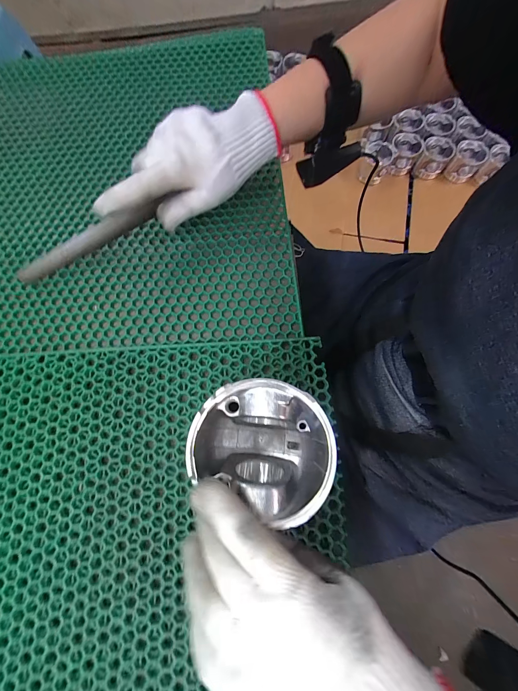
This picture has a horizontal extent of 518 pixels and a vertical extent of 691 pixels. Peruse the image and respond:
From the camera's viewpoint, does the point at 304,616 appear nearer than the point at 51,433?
Yes

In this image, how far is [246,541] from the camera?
5.93 inches

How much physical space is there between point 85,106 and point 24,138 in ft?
0.29

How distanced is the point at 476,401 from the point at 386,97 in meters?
0.29

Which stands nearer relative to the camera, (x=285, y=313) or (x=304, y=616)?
(x=304, y=616)

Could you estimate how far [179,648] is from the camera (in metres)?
0.22

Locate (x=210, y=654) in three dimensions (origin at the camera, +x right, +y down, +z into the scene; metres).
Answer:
(-0.027, 0.172, 0.152)

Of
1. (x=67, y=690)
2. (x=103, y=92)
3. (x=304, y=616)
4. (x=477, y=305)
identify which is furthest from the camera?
(x=103, y=92)

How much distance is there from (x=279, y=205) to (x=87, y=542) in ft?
1.28

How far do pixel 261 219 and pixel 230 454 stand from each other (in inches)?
10.10

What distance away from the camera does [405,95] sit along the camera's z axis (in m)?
0.27

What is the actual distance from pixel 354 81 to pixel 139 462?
1.322ft

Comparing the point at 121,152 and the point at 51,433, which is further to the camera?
the point at 121,152

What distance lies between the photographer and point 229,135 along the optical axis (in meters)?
0.24

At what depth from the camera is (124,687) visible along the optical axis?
8.56 inches

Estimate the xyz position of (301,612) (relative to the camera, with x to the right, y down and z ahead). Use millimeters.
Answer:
(22, 139, 143)

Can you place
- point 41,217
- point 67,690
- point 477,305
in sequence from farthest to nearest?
point 41,217, point 67,690, point 477,305

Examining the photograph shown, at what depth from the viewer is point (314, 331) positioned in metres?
0.48

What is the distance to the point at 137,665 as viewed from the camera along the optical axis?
22.0 cm

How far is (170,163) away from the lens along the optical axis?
0.770ft

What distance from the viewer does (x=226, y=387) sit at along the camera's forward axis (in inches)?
7.26

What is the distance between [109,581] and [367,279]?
496 mm

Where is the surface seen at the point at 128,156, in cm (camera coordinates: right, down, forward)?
(-16.2, -23.4, 34.1)
